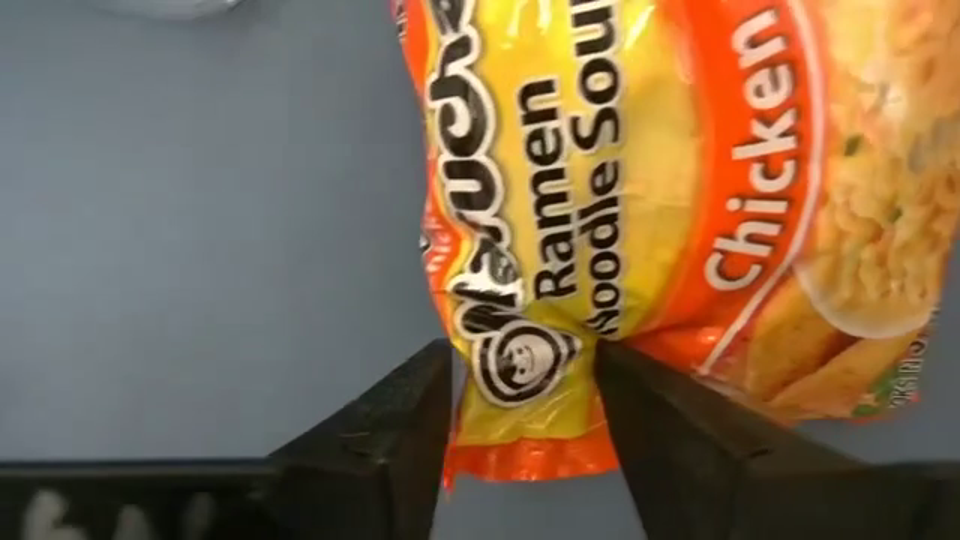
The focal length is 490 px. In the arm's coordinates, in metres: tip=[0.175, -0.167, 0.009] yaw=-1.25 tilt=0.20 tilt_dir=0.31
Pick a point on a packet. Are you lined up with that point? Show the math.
Packet: pixel (695, 189)
Going straight down, the gripper lands at: (529, 359)
Error right in the image ≈ 0.029 m
Error up in the image ≈ 0.037 m
Image right, in the arm's axes = (cos(yaw), sin(yaw)) = (cos(-1.25), sin(-1.25)) = (0.315, -0.949)
Image up, in the arm's axes = (-sin(yaw), cos(yaw)) = (0.949, 0.315)
Move = error right · image right + error up · image up = 0.029 · (0.315, -0.949) + 0.037 · (0.949, 0.315) = (0.044, -0.016) m
Target = tip + move = (0.175, -0.167) + (0.044, -0.016) = (0.219, -0.183) m
Distance to move = √(0.044² + (-0.016)²) = 0.047 m
Lined up (within 0.02 m)? 0.047 ≥ 0.02, so no
